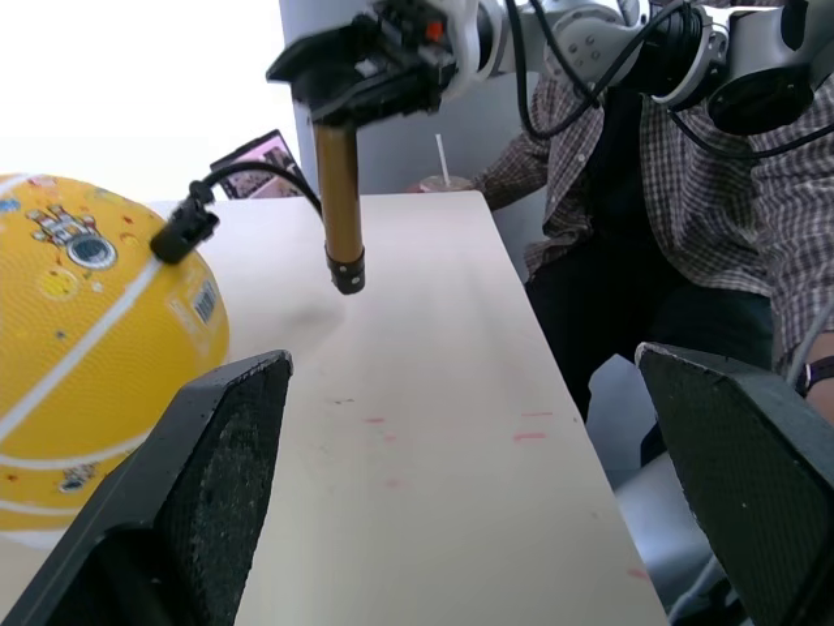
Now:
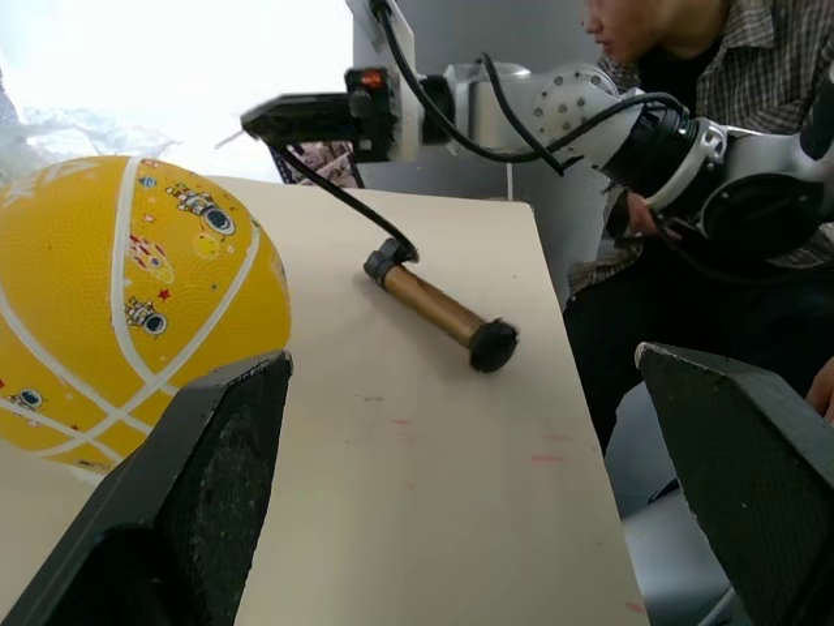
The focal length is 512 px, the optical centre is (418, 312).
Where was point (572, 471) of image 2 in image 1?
[557, 446]
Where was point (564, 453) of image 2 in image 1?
[547, 429]
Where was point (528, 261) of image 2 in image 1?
[484, 246]
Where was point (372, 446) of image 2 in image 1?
[347, 451]
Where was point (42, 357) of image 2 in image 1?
out of view
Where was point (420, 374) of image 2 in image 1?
[389, 371]
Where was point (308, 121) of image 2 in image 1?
moved
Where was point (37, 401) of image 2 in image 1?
out of view
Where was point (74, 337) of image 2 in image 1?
out of view
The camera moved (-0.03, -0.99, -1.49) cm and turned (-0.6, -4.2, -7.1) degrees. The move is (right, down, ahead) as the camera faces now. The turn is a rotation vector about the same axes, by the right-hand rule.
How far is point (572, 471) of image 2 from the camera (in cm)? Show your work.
Match in image 1: (557, 446)
Lens distortion: small
Corrected for the turn = (557, 446) rotated by (0.6, 4.2, 7.1) degrees = (580, 462)
Parallax in y = 462 - 471 = -9 px, too small to triangulate
Estimated depth: about 32.9 cm
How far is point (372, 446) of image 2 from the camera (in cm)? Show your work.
Match in image 1: (347, 451)
Lens distortion: small
Corrected for the turn = (347, 451) rotated by (0.6, 4.2, 7.1) degrees = (369, 437)
Parallax in y = 437 - 446 = -9 px, too small to triangulate
Estimated depth: about 33.5 cm
